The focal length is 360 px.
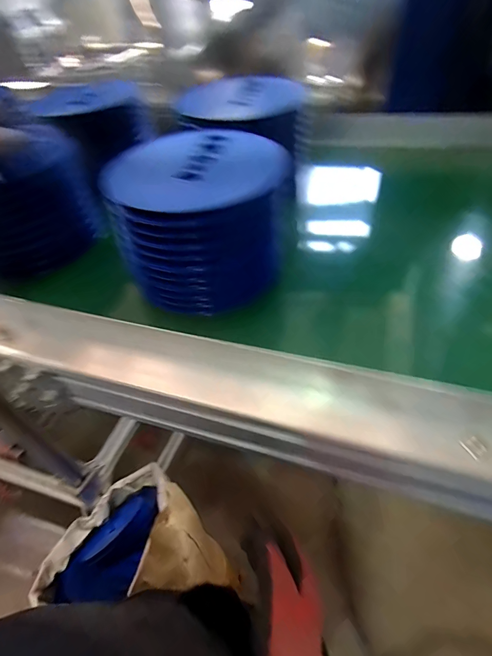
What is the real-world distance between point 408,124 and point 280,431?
0.54 m

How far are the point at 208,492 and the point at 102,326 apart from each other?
4.184 ft

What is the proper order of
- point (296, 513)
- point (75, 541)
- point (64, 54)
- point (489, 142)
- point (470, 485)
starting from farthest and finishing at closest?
point (64, 54), point (296, 513), point (75, 541), point (489, 142), point (470, 485)

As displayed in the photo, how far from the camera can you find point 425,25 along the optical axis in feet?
2.55

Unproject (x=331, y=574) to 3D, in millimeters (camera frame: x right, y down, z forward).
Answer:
(276, 794, 1159)

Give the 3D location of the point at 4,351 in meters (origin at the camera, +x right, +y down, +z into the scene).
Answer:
(-0.245, 0.024, 0.365)

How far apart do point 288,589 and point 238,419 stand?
16.7 centimetres

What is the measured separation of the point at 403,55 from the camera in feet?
2.70

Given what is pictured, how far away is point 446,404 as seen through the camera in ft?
0.94

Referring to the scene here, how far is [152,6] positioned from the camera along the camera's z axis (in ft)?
4.78

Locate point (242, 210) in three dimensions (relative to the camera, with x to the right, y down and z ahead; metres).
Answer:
(-0.003, -0.103, 0.315)

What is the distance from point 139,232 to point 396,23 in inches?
33.78

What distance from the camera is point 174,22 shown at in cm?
122.2

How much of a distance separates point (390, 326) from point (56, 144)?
1.55m

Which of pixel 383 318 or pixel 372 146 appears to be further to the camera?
pixel 383 318

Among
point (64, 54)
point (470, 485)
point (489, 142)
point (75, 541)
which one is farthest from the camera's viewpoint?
point (64, 54)

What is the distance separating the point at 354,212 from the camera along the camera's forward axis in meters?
1.05

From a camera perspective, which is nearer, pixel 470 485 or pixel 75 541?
pixel 470 485

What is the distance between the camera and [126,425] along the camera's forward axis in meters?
0.97

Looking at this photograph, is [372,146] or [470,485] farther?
[372,146]

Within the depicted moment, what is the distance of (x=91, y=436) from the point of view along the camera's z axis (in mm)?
1604

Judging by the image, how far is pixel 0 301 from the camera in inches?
14.46

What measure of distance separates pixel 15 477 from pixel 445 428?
1286 mm
